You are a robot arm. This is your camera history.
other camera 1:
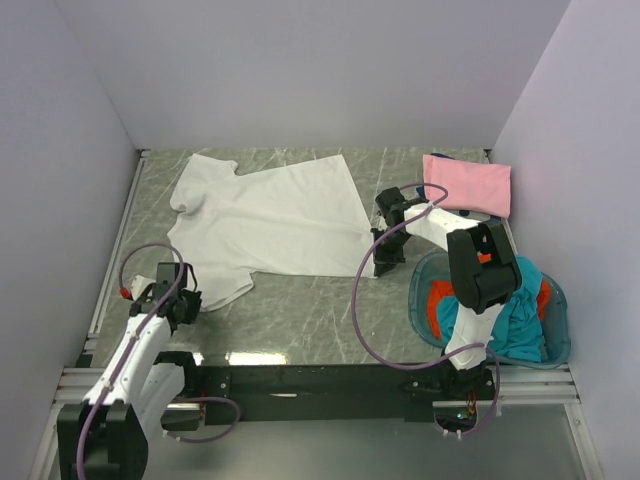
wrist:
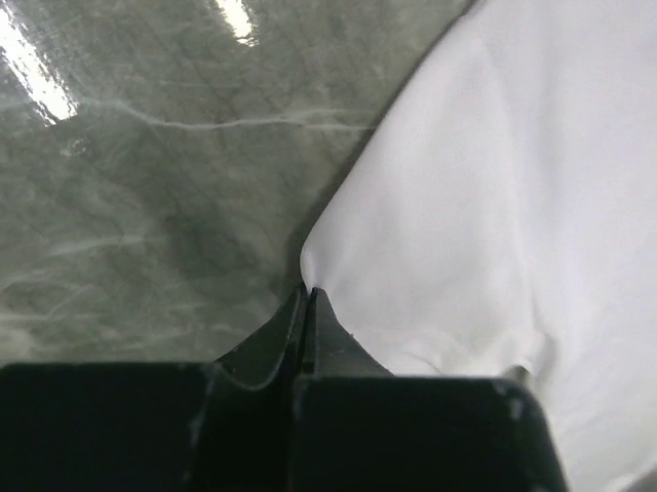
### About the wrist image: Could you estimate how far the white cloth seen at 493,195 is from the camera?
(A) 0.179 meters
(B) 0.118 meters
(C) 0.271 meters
A

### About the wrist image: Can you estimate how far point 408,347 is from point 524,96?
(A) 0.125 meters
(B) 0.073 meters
A

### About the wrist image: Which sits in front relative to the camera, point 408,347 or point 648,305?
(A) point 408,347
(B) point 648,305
A

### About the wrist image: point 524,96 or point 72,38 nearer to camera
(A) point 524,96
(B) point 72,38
B

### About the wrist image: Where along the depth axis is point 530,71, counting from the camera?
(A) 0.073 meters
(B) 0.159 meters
B

